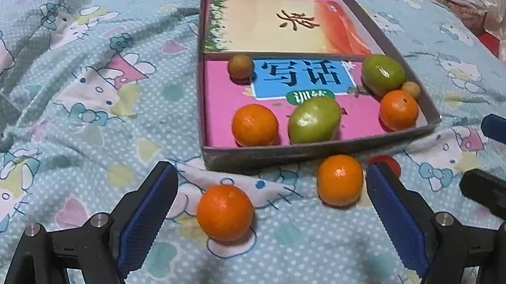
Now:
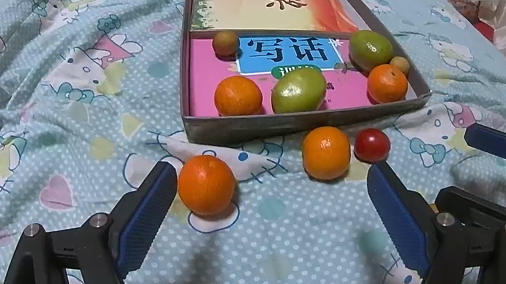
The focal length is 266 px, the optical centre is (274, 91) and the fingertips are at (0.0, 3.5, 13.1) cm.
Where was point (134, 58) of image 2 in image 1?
[148, 80]
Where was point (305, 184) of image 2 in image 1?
[319, 210]
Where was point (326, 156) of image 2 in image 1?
[340, 183]
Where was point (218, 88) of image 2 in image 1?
[235, 117]
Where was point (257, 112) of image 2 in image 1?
[275, 142]
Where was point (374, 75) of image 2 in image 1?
[387, 101]
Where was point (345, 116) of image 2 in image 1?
[359, 144]
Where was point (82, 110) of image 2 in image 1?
[97, 133]
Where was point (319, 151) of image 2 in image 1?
[333, 179]
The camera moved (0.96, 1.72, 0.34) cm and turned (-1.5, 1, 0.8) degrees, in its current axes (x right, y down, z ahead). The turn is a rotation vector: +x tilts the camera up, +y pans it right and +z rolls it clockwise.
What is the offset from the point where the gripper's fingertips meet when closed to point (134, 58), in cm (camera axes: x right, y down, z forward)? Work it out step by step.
In image 1: (148, 80)
Lens distortion: too large to triangulate
Depth by eye ≈ 23.9 cm
Right of the camera ≈ -14.1 cm
Down from the camera ≈ -3.3 cm
Offset = (right, down, depth) - fingertips = (-14.1, -3.3, 23.9) - (0.0, 3.5, 13.1) = (-14.1, -6.8, 10.8) cm
Between the fingers? no
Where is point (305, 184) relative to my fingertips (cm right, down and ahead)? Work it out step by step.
In image 1: (319, 210)
Lens distortion: too large to triangulate
Depth by eye ≈ 18.5 cm
Right of the camera ≈ 2.3 cm
Down from the camera ≈ 6.8 cm
Offset = (right, down, depth) - fingertips = (2.3, 6.8, 18.5) - (0.0, 3.5, 13.1) = (2.3, 3.3, 5.4) cm
Between the fingers? no
